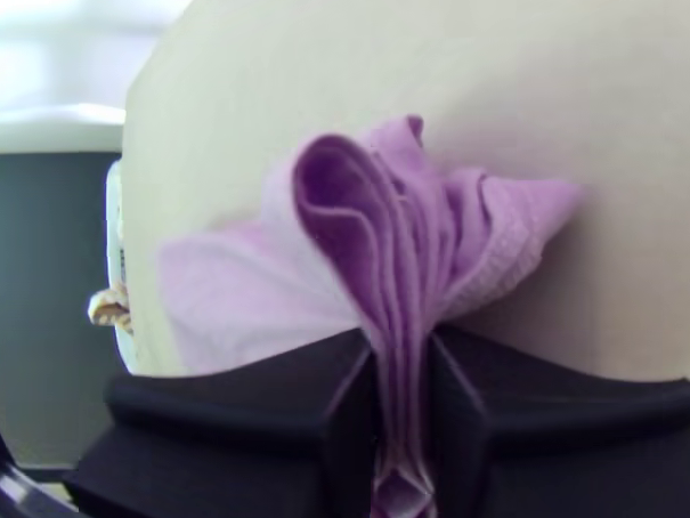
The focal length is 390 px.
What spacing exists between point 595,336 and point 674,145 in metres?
0.06

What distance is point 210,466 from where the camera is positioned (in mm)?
39

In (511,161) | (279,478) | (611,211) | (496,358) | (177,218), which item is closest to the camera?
(279,478)

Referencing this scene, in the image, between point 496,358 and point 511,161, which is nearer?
point 496,358

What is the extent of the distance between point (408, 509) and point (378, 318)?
6.2 centimetres

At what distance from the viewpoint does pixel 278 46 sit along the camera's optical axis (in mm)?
201

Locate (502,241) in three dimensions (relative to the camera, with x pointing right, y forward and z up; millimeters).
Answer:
(36, 84, 4)

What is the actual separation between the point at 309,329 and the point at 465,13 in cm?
13.3

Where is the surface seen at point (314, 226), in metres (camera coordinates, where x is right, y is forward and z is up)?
(-0.008, 0.095, 0.008)

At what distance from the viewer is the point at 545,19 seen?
0.09 meters

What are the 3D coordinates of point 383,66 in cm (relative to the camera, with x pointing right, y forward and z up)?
(1.4, 14.3, 7.7)

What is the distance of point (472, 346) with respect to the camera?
77 mm

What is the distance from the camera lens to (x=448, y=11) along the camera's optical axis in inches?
4.58

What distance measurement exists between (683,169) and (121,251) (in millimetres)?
1252

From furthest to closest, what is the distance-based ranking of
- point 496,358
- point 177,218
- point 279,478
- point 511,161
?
point 177,218, point 511,161, point 496,358, point 279,478

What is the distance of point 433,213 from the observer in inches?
3.58

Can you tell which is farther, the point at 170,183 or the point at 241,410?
the point at 170,183

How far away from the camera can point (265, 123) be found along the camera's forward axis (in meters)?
0.22

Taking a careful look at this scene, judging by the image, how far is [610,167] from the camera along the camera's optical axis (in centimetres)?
8.5

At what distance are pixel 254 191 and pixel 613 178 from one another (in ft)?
0.64

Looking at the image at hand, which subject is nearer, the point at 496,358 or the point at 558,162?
the point at 496,358

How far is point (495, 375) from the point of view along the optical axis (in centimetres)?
5.6

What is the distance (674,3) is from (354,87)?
5.07 inches
